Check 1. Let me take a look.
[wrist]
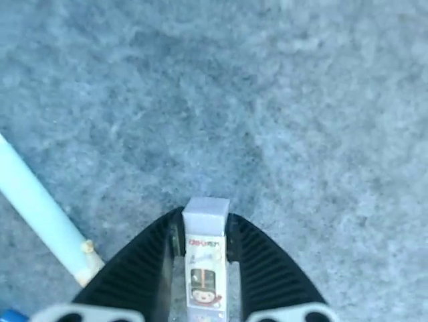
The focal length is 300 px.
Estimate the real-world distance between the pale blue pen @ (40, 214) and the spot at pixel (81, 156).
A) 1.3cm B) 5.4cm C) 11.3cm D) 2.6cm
D)
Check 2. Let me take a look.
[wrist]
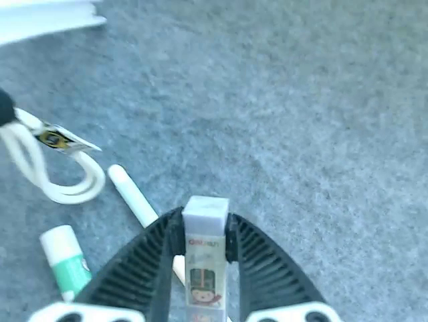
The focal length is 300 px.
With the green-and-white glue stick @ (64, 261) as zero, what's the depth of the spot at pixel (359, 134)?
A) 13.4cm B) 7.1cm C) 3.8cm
C)
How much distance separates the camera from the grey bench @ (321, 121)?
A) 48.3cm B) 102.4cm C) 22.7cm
C)
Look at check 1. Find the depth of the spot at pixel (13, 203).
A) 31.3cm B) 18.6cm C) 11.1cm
C)
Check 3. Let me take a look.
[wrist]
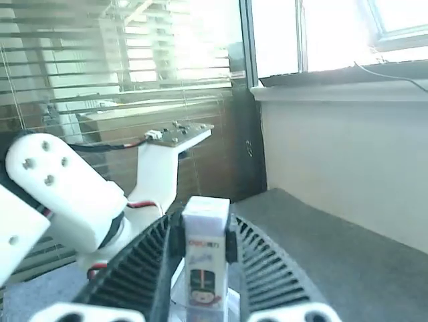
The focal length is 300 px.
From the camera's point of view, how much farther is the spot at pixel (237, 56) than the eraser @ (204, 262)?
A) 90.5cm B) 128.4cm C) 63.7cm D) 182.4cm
C)
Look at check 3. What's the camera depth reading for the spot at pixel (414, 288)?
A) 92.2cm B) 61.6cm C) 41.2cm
C)
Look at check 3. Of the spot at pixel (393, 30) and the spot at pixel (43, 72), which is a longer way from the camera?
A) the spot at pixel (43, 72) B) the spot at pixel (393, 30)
B)
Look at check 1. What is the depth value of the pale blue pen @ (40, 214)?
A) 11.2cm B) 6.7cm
A)
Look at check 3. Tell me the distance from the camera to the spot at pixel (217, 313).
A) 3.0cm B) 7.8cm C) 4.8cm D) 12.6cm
D)
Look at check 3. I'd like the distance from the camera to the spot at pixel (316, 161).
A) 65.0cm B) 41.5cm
A)
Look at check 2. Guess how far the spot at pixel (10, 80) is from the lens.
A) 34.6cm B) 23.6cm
B)
